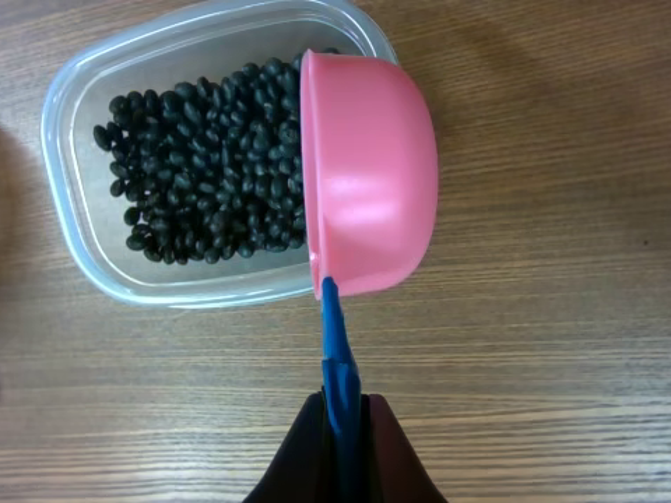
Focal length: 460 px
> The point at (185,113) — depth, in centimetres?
22.9 centimetres
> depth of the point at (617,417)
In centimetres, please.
23.7 centimetres
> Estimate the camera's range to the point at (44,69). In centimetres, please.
28.0 centimetres
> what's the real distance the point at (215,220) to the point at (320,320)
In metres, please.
0.084 metres
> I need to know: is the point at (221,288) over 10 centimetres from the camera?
Yes
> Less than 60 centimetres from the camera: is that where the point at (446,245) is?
Yes
